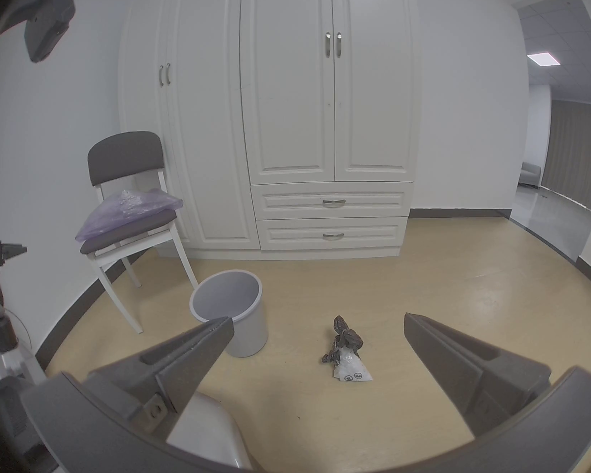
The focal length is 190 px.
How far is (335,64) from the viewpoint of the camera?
0.567 meters

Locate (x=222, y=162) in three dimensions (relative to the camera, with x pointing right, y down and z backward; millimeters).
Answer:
(-349, -343, -820)

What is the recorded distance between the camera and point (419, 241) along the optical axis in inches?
43.88

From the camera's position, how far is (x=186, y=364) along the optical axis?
0.187ft

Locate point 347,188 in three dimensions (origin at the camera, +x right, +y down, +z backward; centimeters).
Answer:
(24.0, -22.5, -82.5)

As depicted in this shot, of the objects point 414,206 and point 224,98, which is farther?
point 414,206

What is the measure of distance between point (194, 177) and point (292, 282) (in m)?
0.724

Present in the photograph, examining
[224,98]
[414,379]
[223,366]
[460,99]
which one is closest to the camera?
[414,379]

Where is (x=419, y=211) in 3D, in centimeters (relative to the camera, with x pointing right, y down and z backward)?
(106.7, -21.3, -138.7)

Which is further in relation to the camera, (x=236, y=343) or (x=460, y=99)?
(x=460, y=99)

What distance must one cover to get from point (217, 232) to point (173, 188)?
0.343m

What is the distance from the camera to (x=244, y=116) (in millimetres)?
709

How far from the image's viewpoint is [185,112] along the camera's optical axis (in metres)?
0.707

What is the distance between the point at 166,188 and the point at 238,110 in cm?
54.0

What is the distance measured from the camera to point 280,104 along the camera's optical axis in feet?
2.210

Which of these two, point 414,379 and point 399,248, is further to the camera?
point 399,248

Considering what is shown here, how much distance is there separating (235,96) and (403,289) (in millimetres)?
1155

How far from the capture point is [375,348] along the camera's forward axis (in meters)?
0.559

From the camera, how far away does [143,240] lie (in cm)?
56.9

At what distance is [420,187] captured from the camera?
4.257ft

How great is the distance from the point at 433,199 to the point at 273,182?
4.519 ft

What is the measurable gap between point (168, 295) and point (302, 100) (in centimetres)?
112.3

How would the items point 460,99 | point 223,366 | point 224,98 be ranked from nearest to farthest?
point 223,366, point 224,98, point 460,99
